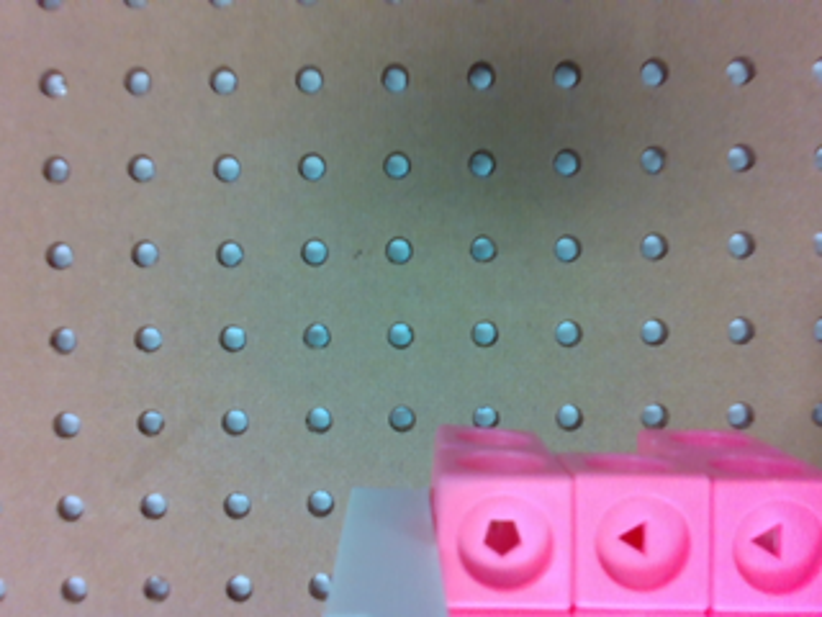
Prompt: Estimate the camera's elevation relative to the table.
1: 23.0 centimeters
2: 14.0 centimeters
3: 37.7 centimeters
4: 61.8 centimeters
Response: 1: 23.0 centimeters

